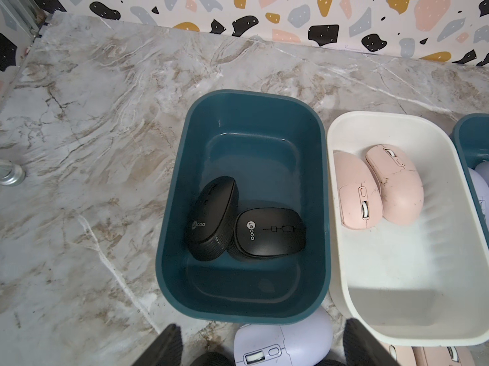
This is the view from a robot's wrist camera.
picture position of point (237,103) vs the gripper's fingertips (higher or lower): higher
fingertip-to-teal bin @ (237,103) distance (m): 0.258
